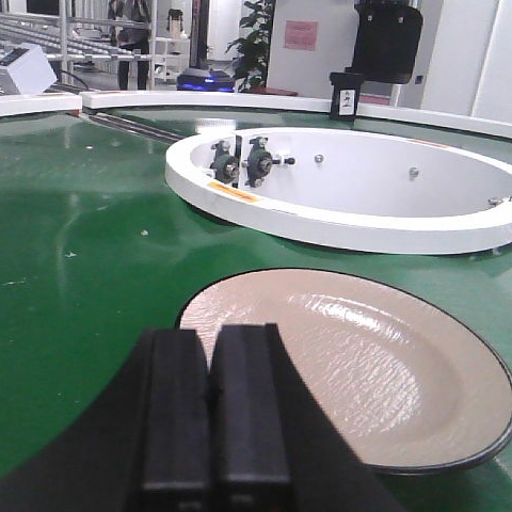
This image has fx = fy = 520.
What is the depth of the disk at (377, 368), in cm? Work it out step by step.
True size ≈ 21.6 cm
Edge pixels: (238, 274), (499, 451)
Size in pixels = √((499 − 238)² + (451 − 274)²) = 315 px
Distance = focal length × true size ÷ size in pixels = 520 × 21.6 ÷ 315 = 35.7 cm
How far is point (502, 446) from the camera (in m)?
0.28
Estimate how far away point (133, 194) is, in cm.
74.6
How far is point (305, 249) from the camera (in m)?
0.61
